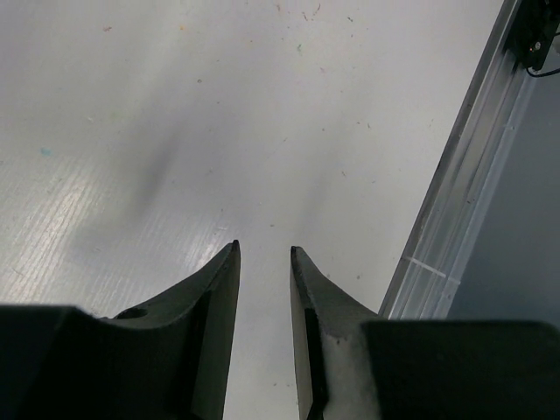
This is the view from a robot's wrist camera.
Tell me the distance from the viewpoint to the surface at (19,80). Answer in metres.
0.238 metres.
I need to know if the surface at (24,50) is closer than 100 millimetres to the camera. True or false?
False.
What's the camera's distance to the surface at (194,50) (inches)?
11.2 inches.
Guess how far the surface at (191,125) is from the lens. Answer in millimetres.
288 millimetres.
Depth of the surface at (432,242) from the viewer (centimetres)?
41.1 centimetres.
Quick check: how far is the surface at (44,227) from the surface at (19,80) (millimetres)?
105 millimetres.
